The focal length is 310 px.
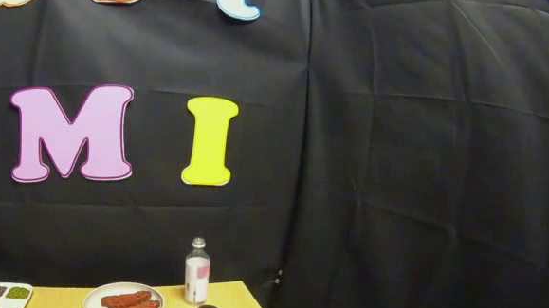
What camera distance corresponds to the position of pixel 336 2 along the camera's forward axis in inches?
39.66

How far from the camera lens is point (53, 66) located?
0.662 meters

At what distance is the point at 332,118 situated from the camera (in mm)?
998

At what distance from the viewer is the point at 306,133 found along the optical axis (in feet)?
3.450

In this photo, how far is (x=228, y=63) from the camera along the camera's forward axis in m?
0.929

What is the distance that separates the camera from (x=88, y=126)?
28.33 inches

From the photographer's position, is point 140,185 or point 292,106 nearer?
point 140,185

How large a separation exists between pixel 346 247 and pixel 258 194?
1.131ft

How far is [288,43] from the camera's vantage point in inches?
41.23

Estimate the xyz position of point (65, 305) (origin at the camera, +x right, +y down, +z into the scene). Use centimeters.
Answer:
(-47.9, 40.6, 50.8)

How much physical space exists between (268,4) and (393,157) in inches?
28.72

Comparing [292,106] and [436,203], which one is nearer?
[436,203]

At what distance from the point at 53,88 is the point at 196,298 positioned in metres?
0.757

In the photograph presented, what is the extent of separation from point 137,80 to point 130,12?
26.5 cm

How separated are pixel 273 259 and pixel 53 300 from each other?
2.447 ft

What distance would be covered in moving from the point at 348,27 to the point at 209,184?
0.783 m

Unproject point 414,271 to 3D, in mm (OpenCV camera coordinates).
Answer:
(407, 322, 709)

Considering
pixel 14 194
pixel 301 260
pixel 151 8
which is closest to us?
pixel 14 194

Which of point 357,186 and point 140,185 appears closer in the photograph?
point 140,185

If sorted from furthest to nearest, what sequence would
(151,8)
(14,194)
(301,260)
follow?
(301,260) > (151,8) > (14,194)

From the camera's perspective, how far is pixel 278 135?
1.018m

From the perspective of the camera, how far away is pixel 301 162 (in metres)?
1.068

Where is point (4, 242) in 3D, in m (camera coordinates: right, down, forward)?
(-0.764, 0.265, 0.579)
